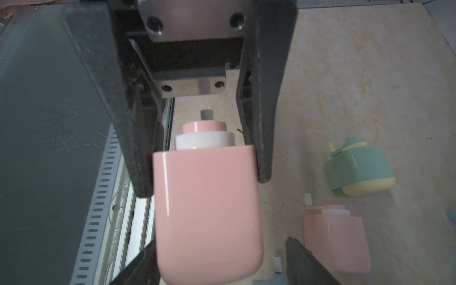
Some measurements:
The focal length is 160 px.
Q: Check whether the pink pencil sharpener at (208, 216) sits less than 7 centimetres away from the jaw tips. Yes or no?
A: yes
